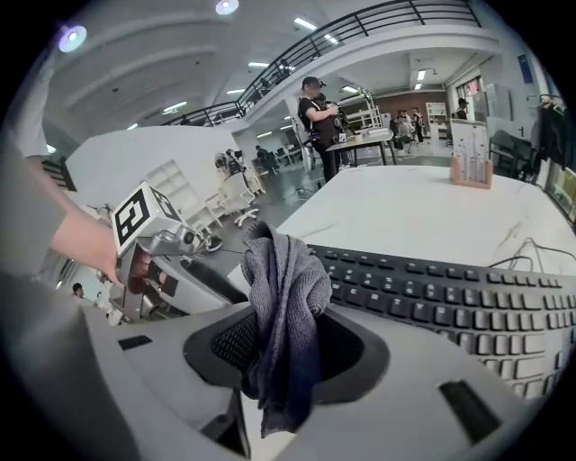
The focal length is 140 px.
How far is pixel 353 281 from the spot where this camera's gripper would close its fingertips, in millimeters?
72

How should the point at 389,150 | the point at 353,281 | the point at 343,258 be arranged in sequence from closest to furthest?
the point at 353,281 < the point at 343,258 < the point at 389,150

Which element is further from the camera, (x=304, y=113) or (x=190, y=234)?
(x=304, y=113)

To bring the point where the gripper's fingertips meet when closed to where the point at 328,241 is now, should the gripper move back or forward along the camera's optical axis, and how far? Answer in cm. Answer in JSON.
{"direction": "forward", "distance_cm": 9.9}

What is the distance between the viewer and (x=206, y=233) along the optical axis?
2.583 m

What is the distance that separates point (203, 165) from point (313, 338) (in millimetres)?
3537

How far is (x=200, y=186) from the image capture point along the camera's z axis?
8.334 ft

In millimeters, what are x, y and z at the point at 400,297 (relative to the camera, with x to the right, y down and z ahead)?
(95, 54, 87)

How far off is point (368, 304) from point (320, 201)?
0.270 metres

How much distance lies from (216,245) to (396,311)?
85.59 inches

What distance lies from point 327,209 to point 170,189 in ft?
10.251

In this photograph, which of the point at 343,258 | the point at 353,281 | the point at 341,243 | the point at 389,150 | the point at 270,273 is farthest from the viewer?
the point at 389,150

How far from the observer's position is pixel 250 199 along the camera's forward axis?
2216mm

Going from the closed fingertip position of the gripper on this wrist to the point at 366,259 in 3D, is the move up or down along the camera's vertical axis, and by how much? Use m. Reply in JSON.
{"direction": "up", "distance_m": 0.025}

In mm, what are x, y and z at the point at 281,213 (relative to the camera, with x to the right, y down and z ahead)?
(-96, -324, 2193)

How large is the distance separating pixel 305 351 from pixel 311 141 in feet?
5.450

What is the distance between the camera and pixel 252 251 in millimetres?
96

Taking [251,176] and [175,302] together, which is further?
[251,176]

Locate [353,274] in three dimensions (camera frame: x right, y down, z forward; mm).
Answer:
(67, 41, 125)

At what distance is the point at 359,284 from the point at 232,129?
5.637 meters

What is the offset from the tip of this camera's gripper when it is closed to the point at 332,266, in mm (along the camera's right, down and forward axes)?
(57, -16, 36)

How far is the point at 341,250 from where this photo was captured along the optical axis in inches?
6.04

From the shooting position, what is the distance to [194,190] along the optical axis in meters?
2.468

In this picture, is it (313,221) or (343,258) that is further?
(313,221)

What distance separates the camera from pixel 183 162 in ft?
7.357

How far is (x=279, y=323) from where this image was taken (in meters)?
0.073

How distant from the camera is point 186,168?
91.08 inches
